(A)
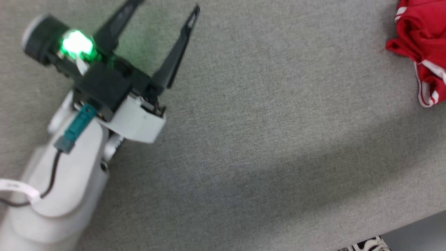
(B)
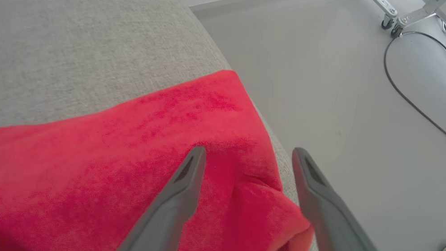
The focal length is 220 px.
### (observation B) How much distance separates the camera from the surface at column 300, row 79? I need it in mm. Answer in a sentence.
Along the camera's viewing axis, the surface at column 300, row 79 is 579 millimetres out.

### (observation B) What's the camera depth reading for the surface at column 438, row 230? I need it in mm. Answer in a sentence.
The camera is separated from the surface at column 438, row 230 by 449 millimetres.

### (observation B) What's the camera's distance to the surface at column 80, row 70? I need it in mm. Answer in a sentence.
By my estimate, the surface at column 80, row 70 is 187 millimetres from the camera.

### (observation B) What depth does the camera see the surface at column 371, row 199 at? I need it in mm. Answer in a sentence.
By my estimate, the surface at column 371, row 199 is 468 millimetres from the camera.

